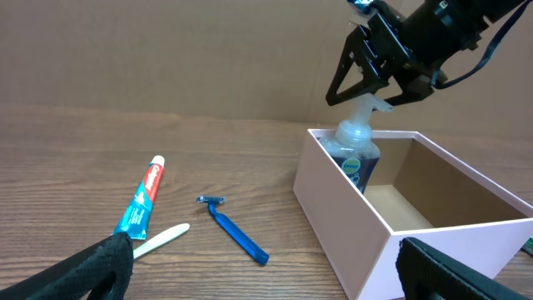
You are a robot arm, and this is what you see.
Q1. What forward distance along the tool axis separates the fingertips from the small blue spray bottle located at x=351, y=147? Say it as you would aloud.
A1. twenty-two centimetres

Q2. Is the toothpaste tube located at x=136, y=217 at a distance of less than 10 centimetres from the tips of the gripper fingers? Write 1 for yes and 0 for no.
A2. 0

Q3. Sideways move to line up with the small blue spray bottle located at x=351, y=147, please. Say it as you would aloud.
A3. ten centimetres right

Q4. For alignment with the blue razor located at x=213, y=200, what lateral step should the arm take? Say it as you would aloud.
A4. seven centimetres left

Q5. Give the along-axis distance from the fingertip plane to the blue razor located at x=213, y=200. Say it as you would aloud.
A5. twenty-two centimetres

